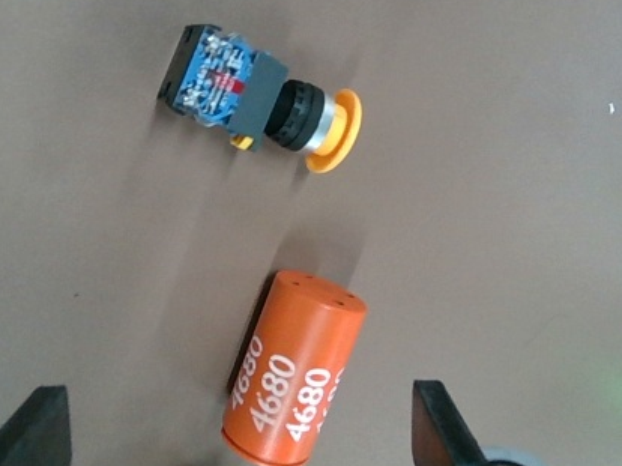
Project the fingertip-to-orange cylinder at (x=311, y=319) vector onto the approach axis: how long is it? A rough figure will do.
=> 4 inches
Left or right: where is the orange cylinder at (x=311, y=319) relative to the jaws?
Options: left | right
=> right
